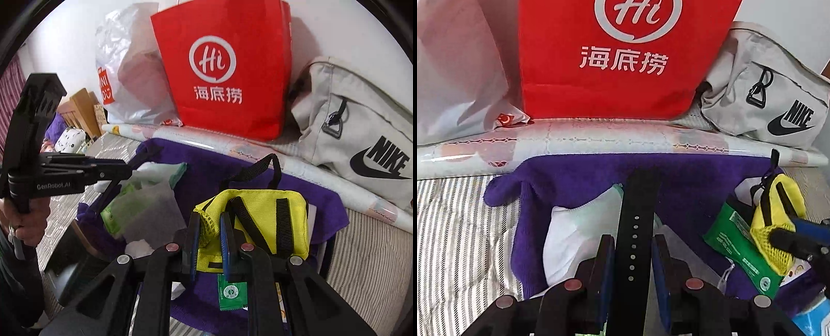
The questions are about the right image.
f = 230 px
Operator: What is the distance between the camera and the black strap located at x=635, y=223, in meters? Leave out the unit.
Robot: 0.130
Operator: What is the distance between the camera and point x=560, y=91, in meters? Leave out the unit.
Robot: 0.245
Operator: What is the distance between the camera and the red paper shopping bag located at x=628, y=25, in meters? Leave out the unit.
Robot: 0.190
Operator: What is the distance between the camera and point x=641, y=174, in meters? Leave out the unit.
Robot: 0.151
